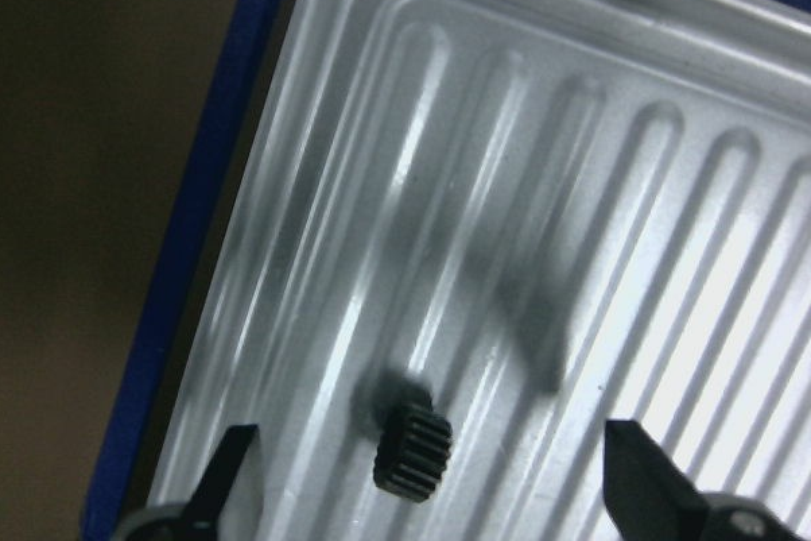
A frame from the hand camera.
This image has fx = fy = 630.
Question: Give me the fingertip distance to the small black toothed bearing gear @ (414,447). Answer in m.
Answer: 0.006 metres.

